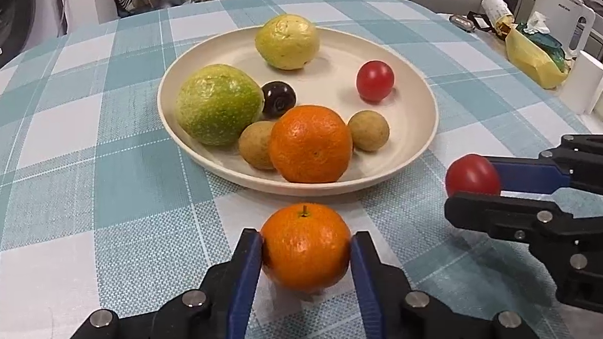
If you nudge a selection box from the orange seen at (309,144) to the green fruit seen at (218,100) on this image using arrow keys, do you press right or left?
Left.
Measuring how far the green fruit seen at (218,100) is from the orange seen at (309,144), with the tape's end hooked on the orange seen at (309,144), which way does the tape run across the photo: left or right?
Left.
